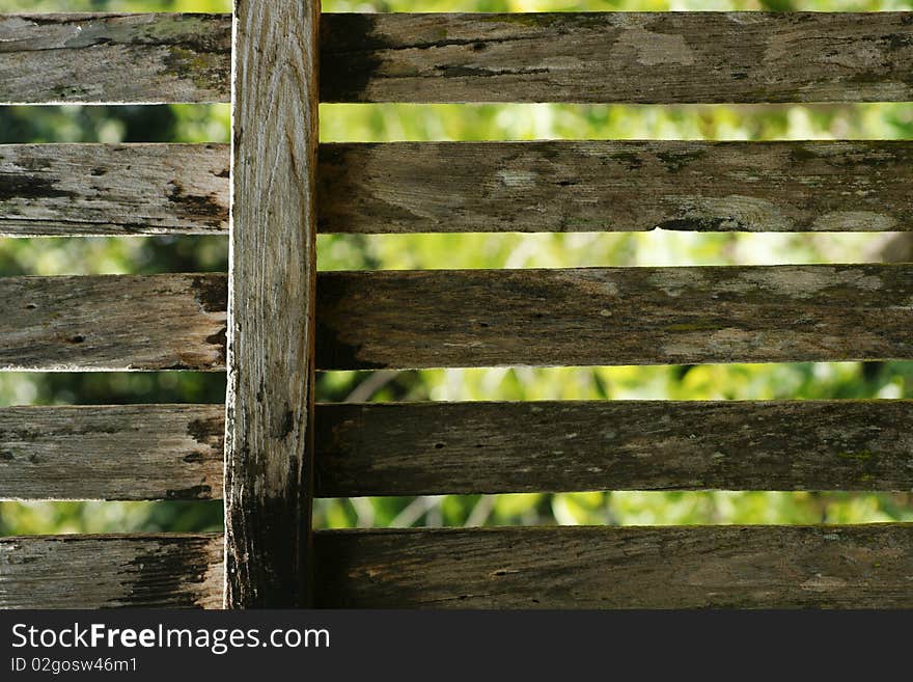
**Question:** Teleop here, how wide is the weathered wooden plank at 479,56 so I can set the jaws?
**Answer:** Edge to edge, the weathered wooden plank at 479,56 spans 62 mm.

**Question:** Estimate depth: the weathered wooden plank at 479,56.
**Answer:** The range from the camera to the weathered wooden plank at 479,56 is 863 mm.

